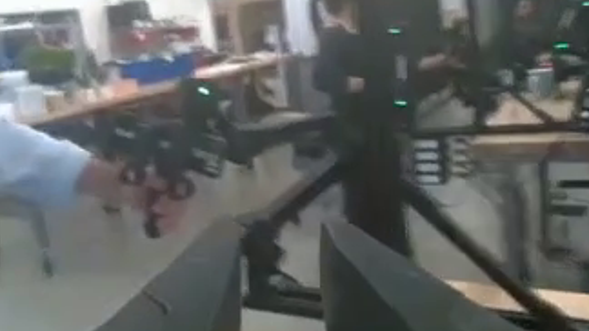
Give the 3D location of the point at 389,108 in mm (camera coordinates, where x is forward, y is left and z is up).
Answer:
(820, -125, 77)

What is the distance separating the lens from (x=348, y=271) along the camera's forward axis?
0.301ft

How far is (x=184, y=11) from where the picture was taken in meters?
4.338

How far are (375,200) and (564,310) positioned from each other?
318 millimetres

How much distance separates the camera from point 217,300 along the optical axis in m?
0.075

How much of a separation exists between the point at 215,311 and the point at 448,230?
2.565ft

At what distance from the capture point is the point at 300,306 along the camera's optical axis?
0.968 metres

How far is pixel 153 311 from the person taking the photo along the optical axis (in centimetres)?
7.1

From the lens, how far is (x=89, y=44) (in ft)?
13.262

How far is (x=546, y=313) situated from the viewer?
807mm

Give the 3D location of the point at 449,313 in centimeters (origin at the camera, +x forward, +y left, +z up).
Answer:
(7.7, -1.9, -1.8)

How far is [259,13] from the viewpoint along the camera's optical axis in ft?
14.858

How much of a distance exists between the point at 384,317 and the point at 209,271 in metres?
0.025

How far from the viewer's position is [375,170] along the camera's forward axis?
0.836 m

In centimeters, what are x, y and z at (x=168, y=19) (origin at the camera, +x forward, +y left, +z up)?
(427.2, 93.7, 108.0)
